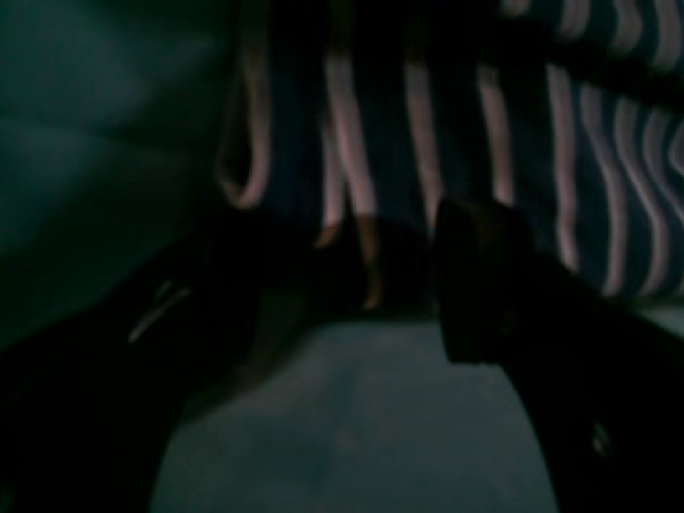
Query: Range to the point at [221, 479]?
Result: 11.2 centimeters
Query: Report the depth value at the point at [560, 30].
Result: 14.4 centimeters
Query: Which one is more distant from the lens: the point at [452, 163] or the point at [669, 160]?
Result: the point at [669, 160]
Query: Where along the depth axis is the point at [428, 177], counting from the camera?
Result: 12.2 centimeters
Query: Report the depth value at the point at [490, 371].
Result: 14.9 centimeters
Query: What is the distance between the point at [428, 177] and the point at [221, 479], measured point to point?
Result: 10.9 centimeters
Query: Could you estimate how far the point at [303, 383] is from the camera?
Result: 12.1 centimeters
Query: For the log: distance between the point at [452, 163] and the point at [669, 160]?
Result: 13.5 centimeters
